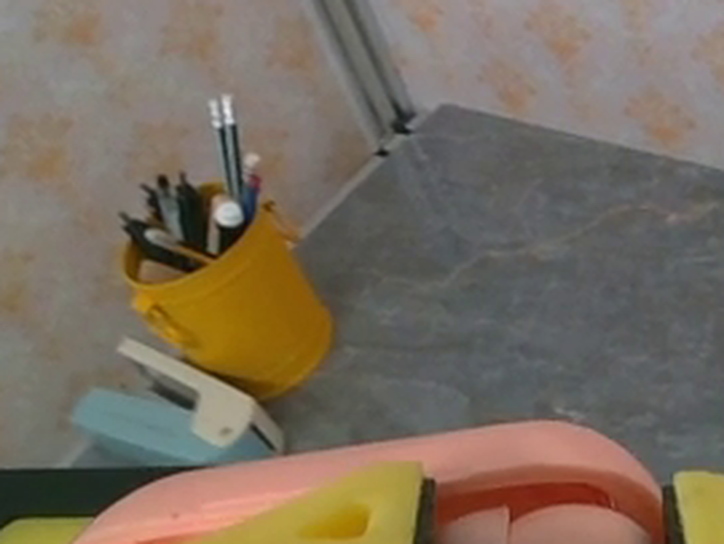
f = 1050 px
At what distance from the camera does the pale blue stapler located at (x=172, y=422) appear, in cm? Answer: 68.8 cm
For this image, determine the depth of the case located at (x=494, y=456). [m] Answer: 0.097 m
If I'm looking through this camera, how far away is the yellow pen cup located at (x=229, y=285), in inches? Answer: 25.9 in
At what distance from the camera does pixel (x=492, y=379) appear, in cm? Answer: 65.5 cm
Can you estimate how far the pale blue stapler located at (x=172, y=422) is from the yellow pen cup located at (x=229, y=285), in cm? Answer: 9.5 cm
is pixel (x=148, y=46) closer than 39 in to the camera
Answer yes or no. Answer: Yes
